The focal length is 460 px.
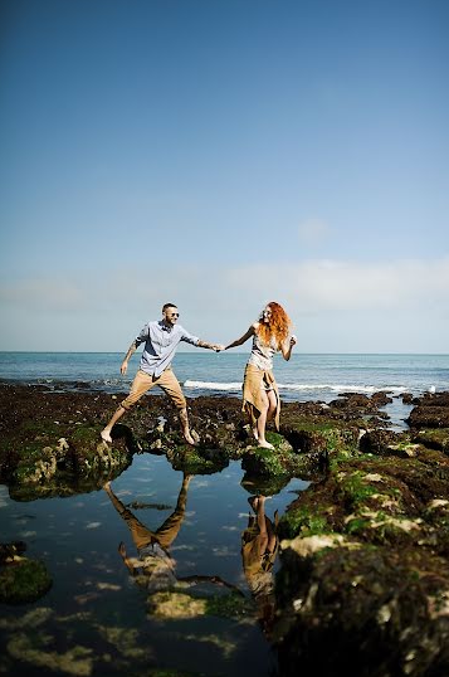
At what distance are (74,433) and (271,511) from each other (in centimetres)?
490

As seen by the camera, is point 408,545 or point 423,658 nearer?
point 423,658

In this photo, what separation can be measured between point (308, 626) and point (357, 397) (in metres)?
22.4

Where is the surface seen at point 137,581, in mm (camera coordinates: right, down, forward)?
(-873, 2455, 4635)

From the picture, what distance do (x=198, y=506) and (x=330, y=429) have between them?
16.2ft

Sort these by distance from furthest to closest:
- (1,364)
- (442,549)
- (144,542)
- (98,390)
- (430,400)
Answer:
(1,364) > (98,390) > (430,400) > (144,542) > (442,549)

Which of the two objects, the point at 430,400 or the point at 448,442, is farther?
the point at 430,400

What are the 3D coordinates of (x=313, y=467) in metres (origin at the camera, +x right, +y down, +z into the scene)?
(1.90, 2.75, 9.80)

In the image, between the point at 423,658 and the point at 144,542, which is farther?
the point at 144,542

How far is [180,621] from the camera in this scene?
13.1 feet

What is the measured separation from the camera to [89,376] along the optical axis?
44.3m

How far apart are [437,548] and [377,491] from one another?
3.94ft

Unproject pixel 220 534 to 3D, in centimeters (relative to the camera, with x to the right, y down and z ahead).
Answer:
(-5, 257, 603)

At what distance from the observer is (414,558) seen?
141 inches

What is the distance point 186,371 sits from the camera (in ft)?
182

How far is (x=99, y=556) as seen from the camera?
17.1ft

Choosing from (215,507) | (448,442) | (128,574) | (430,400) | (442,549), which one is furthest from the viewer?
(430,400)

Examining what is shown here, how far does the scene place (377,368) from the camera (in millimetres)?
72153

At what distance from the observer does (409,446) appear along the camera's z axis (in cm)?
784

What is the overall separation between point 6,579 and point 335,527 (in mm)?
3226

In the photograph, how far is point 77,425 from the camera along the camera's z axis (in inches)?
427

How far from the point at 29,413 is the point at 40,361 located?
66.3 m

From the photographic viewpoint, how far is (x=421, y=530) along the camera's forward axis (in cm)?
419
